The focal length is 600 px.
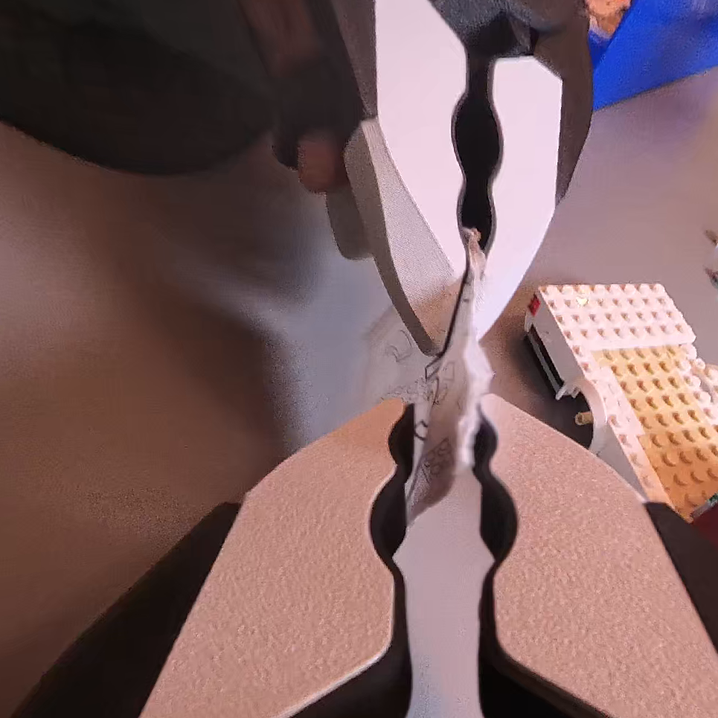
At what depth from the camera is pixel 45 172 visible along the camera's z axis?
10.50 inches

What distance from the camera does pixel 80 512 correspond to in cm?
17.6

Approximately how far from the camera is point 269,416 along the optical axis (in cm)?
20.7

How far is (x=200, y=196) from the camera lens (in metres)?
0.274

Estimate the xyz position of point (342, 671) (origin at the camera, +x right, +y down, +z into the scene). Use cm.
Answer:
(-0.2, 3.6, 6.5)

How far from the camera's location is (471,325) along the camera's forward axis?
0.429ft

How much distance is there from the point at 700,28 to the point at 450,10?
0.345 m

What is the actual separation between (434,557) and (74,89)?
0.759 feet

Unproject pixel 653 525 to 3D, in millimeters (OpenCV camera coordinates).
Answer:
(45, 25, 83)

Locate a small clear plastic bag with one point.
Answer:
[457, 402]

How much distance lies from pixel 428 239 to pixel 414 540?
9.3 centimetres

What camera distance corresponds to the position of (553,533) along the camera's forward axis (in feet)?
0.273

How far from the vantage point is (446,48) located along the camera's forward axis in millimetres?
166

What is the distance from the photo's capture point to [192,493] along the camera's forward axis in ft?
0.605
